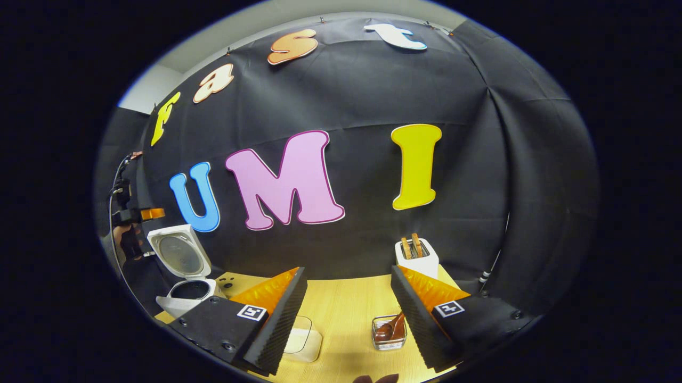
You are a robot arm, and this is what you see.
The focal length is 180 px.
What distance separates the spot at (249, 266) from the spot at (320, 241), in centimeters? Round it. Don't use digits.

Thirty-nine centimetres

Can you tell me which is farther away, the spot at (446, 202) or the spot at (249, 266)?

The spot at (249, 266)

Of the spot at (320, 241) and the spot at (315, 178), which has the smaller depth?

The spot at (315, 178)

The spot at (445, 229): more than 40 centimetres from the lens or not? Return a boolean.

True

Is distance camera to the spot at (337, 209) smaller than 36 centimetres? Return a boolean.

False

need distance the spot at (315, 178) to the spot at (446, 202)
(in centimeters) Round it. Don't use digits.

Forty-five centimetres

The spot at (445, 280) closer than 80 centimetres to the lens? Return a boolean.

True

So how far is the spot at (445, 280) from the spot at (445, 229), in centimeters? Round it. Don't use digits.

Twenty-two centimetres

